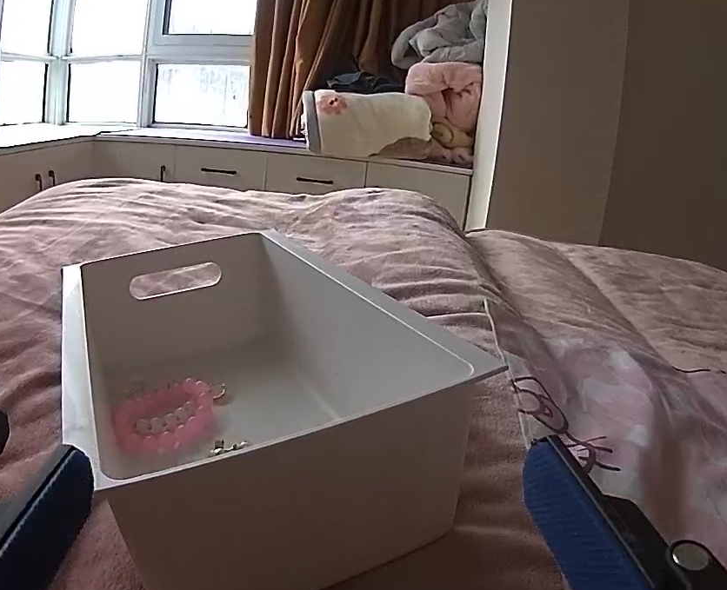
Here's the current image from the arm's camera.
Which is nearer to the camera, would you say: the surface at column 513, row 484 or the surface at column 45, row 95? surface at column 513, row 484
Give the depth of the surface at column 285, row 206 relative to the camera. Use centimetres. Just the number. 93.8
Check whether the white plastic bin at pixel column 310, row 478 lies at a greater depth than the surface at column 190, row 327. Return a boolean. False
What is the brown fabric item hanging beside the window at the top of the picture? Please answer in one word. Curtain
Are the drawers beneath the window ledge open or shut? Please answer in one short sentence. The drawers beneath the window ledge are shut.
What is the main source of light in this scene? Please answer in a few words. Daylight from the windows
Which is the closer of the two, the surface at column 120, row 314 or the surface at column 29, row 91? surface at column 120, row 314
